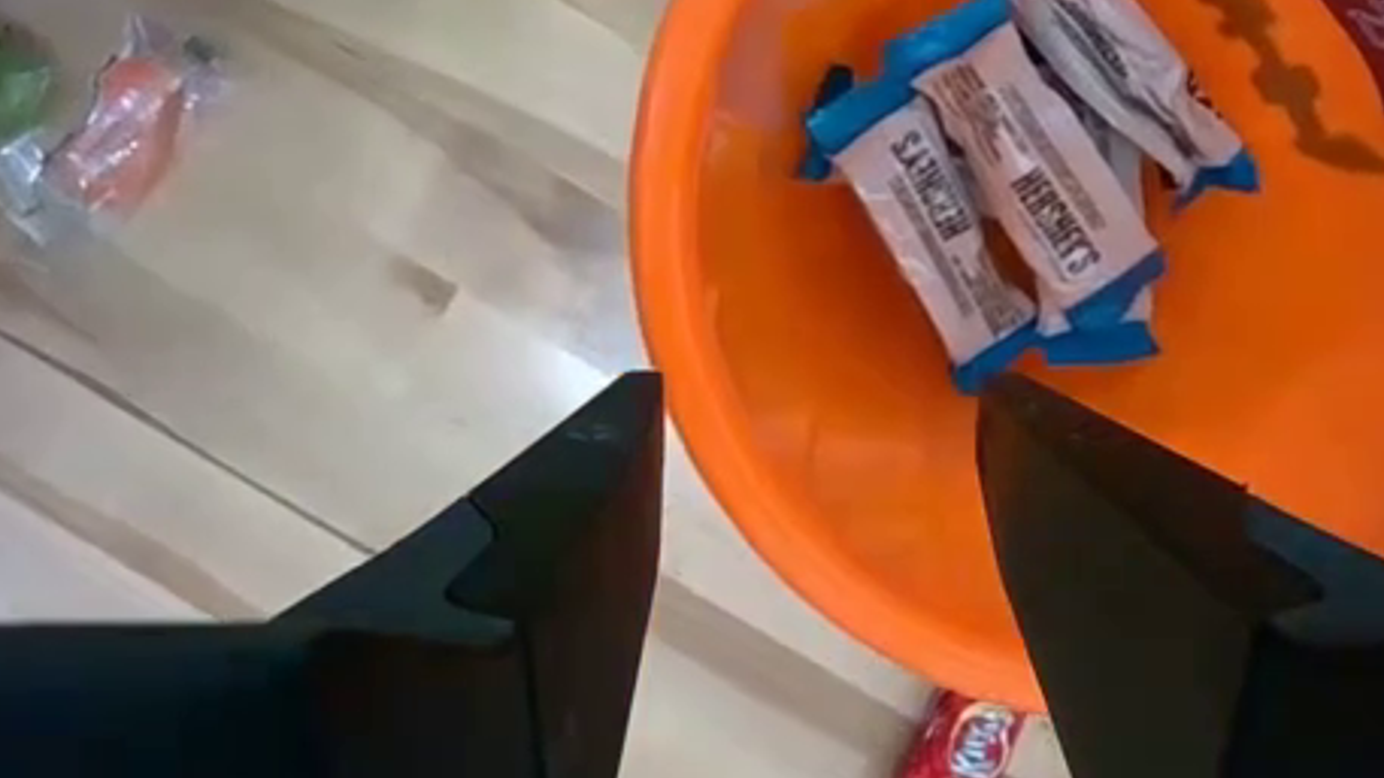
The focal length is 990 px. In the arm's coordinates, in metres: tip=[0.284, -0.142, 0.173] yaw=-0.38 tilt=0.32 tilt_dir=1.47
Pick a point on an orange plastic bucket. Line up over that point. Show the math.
Orange plastic bucket: pixel (1364, 295)
Where the gripper would land: (845, 300)
Error right in the picture ≈ 0.111 m
Error up in the picture ≈ 0.006 m
Picture right, in the arm's axes = (cos(yaw), sin(yaw)) = (cos(-0.38), sin(-0.38)) = (0.929, -0.371)
Picture up, in the arm's axes = (-sin(yaw), cos(yaw)) = (0.371, 0.929)
Move = error right * picture right + error up * picture up = 0.111 * (0.929, -0.371) + 0.006 * (0.371, 0.929) = (0.105, -0.036) m
Goal = tip + move = (0.284, -0.142) + (0.105, -0.036) = (0.389, -0.178) m
Distance to move = sqrt(0.105^2 + (-0.036)^2) = 0.111 m
Lined up already (within 0.02 m)? 0.111 >= 0.02, so no
